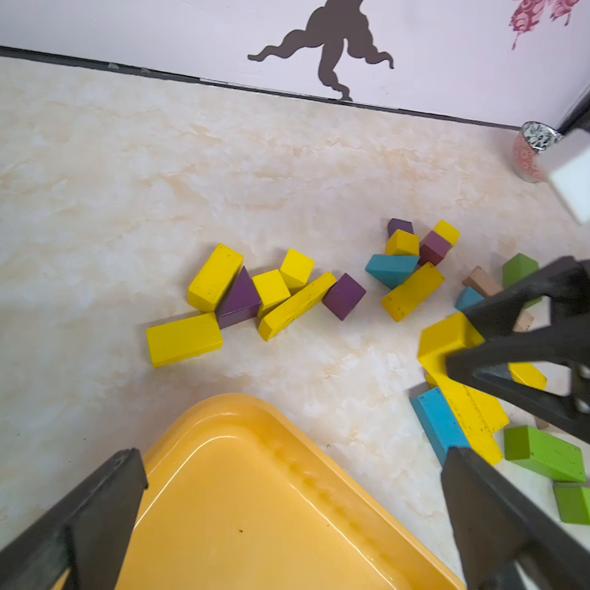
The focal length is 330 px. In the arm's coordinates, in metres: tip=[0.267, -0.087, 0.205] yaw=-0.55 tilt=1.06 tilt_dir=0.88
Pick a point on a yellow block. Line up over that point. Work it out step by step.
Yellow block: at (311, 293)
Where the gripper would land: (231, 494)
Error right in the picture ≈ 0.061 m
Error up in the picture ≈ 0.159 m
Picture right, in the arm's axes = (cos(yaw), sin(yaw)) = (cos(-0.55), sin(-0.55)) = (0.853, -0.523)
Picture up, in the arm's axes = (-sin(yaw), cos(yaw)) = (0.523, 0.853)
Move = error right × picture right + error up × picture up = 0.061 × (0.853, -0.523) + 0.159 × (0.523, 0.853) = (0.135, 0.104) m
Target = tip + move = (0.267, -0.087) + (0.135, 0.104) = (0.402, 0.017) m
Length of the move = √(0.135² + 0.104²) = 0.170 m
Lined up already (within 0.02 m)? 0.170 ≥ 0.02, so no
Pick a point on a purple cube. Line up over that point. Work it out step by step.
Purple cube: at (347, 291)
Where the gripper would land: (231, 494)
Error right in the picture ≈ 0.100 m
Error up in the picture ≈ 0.167 m
Picture right, in the arm's axes = (cos(yaw), sin(yaw)) = (cos(-0.55), sin(-0.55)) = (0.853, -0.523)
Picture up, in the arm's axes = (-sin(yaw), cos(yaw)) = (0.523, 0.853)
Move = error right × picture right + error up × picture up = 0.100 × (0.853, -0.523) + 0.167 × (0.523, 0.853) = (0.173, 0.090) m
Target = tip + move = (0.267, -0.087) + (0.173, 0.090) = (0.440, 0.003) m
Length of the move = √(0.173² + 0.090²) = 0.195 m
Lined up already (within 0.02 m)? 0.195 ≥ 0.02, so no
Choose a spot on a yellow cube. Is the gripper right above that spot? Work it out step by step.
Yellow cube: at (426, 279)
Where the gripper would land: (231, 494)
Error right in the picture ≈ 0.211 m
Error up in the picture ≈ 0.209 m
Picture right, in the arm's axes = (cos(yaw), sin(yaw)) = (cos(-0.55), sin(-0.55)) = (0.853, -0.523)
Picture up, in the arm's axes = (-sin(yaw), cos(yaw)) = (0.523, 0.853)
Move = error right × picture right + error up × picture up = 0.211 × (0.853, -0.523) + 0.209 × (0.523, 0.853) = (0.289, 0.068) m
Target = tip + move = (0.267, -0.087) + (0.289, 0.068) = (0.556, -0.019) m
Length of the move = √(0.289² + 0.068²) = 0.297 m
Lined up (within 0.02 m)? 0.297 ≥ 0.02, so no
